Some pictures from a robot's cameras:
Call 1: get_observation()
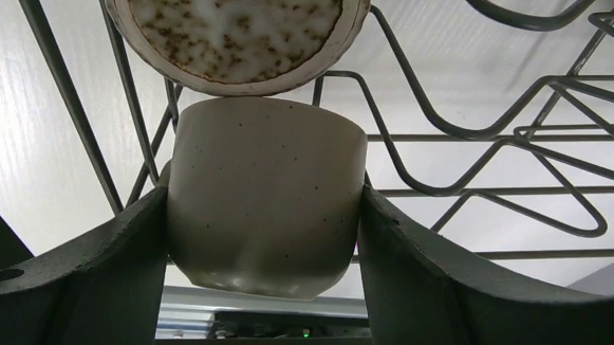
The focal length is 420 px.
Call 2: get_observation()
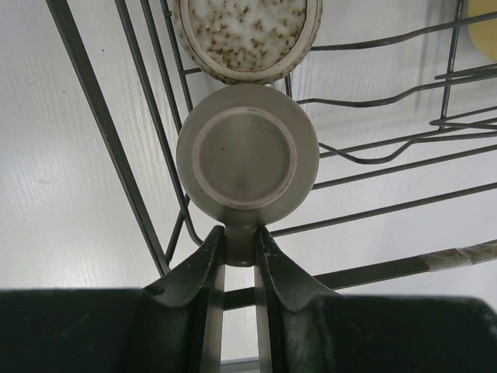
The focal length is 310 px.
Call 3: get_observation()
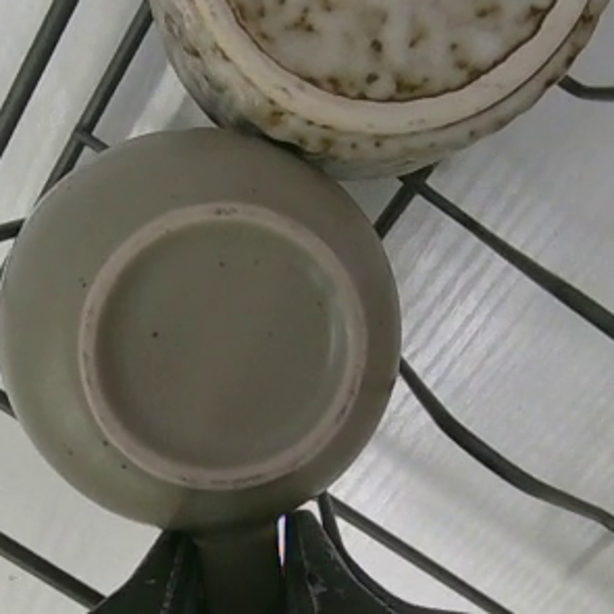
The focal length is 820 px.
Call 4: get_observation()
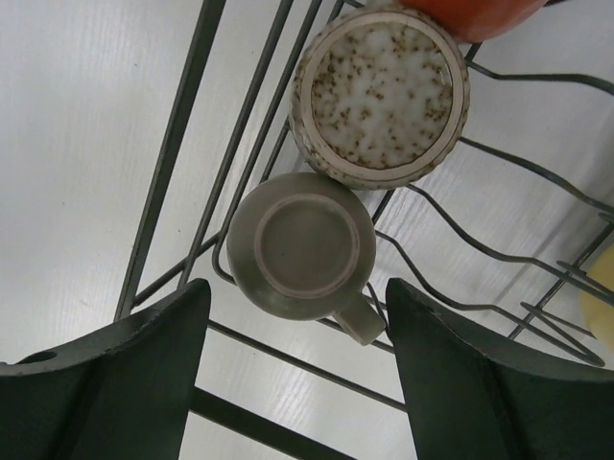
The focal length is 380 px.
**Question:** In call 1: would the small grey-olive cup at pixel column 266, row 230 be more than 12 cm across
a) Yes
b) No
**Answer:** b

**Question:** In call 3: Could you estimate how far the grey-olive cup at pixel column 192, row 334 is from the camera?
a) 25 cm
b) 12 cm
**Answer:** b

